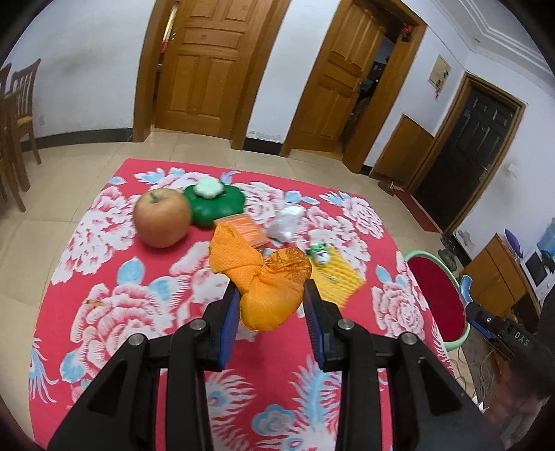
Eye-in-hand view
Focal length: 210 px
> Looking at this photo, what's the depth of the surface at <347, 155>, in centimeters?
232.1
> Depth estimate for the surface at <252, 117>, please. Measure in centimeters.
159.0
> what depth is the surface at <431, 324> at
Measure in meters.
0.261
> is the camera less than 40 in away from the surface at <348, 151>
Nope.
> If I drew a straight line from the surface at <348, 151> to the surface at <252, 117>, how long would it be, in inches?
49.9
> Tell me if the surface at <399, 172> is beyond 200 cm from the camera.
Yep.
